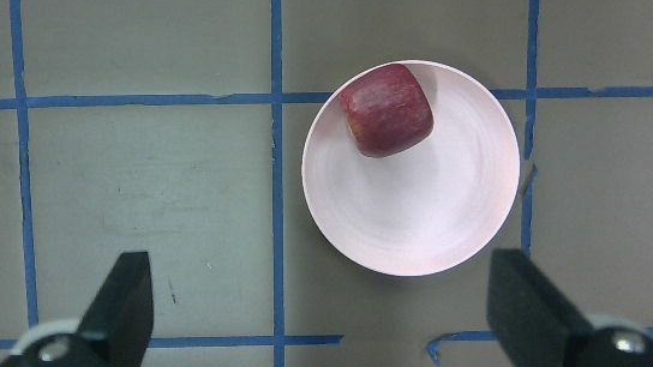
Query: Is the apple over 0.03 m wide? Answer yes or no.
Result: Yes
Query: To get the plate near column 414, row 215 onto the apple, is the required image direction down or up?
Result: up
